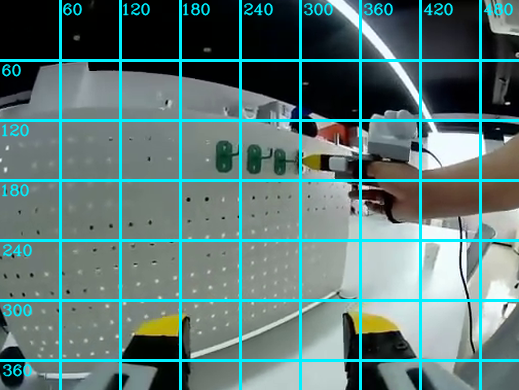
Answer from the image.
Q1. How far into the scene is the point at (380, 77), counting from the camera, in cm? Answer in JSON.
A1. {"value_cm": 276.7}

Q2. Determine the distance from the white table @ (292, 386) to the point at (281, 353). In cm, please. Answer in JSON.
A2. {"value_cm": 7.8}

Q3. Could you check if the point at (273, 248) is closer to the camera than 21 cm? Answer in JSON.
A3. {"value": false}

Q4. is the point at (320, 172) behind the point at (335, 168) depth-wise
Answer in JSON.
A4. {"value": true}

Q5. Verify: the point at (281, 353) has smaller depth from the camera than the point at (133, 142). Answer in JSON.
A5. {"value": false}

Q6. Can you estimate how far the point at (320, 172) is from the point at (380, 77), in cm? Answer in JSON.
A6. {"value_cm": 352.4}

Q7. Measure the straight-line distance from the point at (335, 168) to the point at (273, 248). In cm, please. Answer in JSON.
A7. {"value_cm": 16.8}

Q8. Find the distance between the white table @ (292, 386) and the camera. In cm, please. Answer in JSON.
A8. {"value_cm": 21.7}

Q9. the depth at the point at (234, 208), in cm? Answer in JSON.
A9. {"value_cm": 31.3}

